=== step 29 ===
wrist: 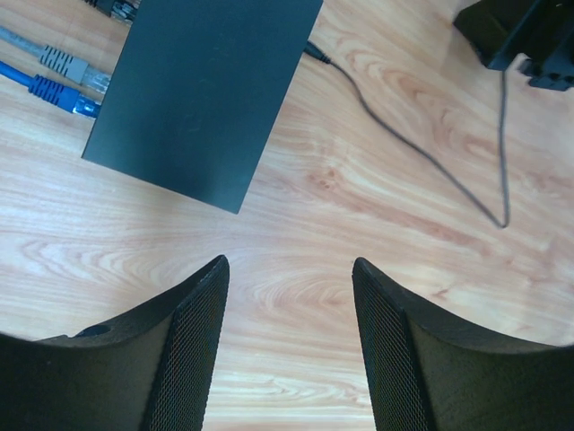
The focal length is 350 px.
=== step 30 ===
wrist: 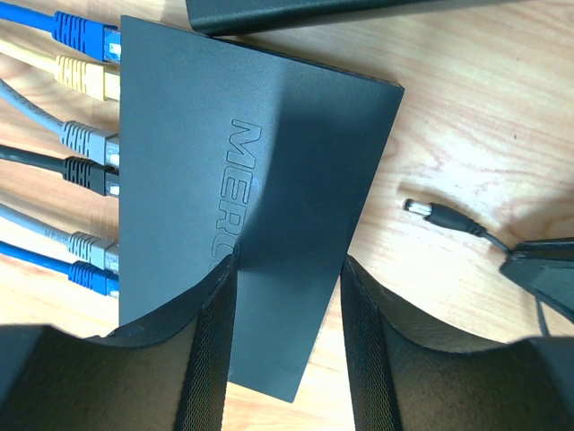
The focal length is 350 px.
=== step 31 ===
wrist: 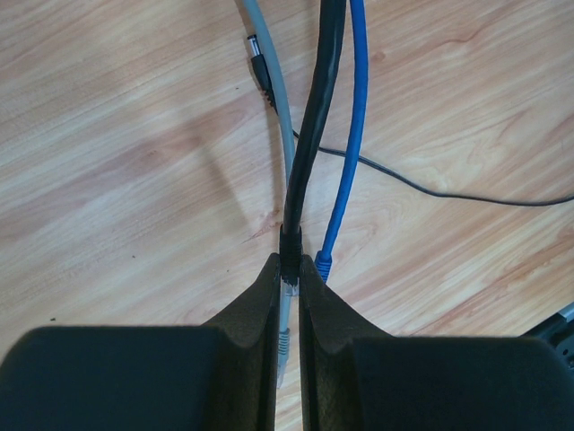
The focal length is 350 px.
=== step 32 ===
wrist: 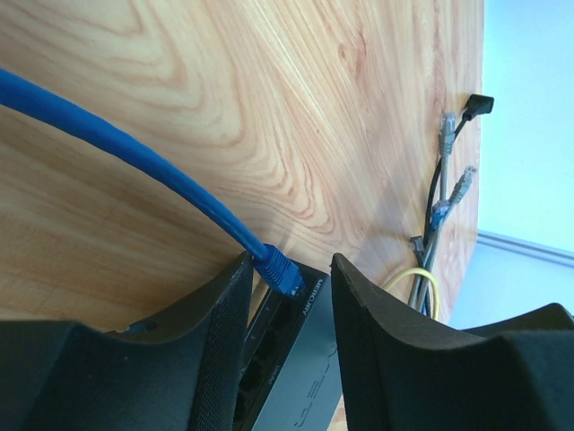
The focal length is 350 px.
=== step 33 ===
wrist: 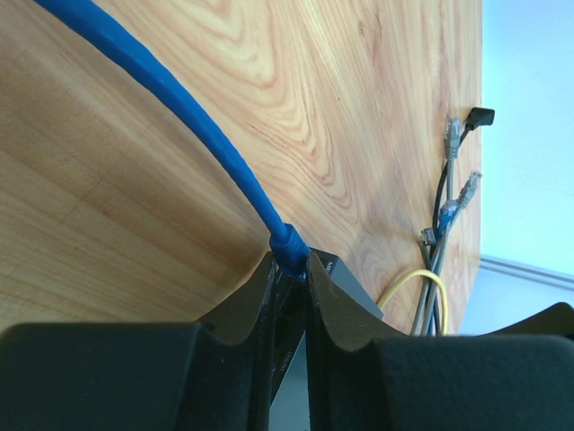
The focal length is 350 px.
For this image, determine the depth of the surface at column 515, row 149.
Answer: 54.4 cm.
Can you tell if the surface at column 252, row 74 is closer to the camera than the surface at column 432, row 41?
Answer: Yep.
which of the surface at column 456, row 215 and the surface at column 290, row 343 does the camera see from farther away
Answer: The surface at column 456, row 215.
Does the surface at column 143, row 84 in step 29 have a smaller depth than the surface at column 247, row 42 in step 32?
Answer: Nope.
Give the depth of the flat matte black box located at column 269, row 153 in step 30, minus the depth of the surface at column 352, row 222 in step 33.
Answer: -9.8 cm.
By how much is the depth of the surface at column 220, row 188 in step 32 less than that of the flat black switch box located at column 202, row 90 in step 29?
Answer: 8.6 cm.
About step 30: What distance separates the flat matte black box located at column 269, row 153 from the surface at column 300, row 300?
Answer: 6.5 cm.
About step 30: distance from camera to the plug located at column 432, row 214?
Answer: 14.2 cm.
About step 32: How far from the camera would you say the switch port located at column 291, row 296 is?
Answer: 16.1 cm.
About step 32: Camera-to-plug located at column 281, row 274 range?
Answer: 14.5 cm.
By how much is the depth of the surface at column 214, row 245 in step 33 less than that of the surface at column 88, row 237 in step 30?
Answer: 4.9 cm.
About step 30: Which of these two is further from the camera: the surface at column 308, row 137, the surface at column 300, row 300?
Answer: The surface at column 300, row 300.
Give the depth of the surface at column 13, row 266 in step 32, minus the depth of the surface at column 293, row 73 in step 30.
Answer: -3.2 cm.
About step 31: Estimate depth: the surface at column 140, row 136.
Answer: 17.3 cm.
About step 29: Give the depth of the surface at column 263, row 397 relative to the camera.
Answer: 31.0 cm.
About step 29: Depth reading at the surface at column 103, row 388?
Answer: 5.5 cm.
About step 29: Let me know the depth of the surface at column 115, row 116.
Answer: 19.8 cm.
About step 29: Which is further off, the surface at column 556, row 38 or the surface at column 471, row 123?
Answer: The surface at column 471, row 123.
